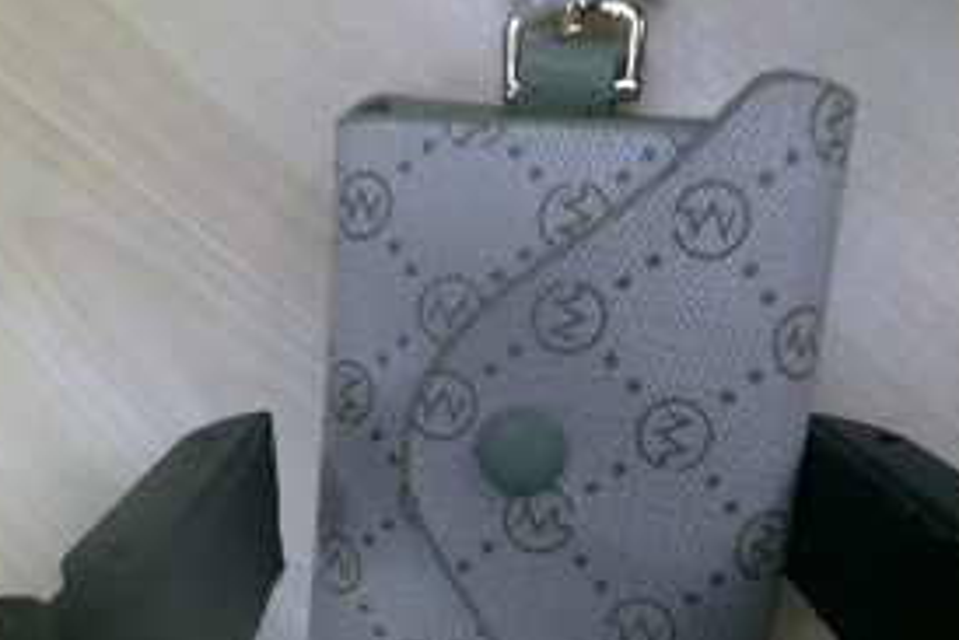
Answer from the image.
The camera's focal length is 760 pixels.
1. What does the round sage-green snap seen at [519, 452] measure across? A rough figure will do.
Around 10 mm.
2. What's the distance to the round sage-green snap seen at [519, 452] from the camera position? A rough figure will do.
Around 88 mm.
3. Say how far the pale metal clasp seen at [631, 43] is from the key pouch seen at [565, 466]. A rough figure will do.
Around 56 mm.
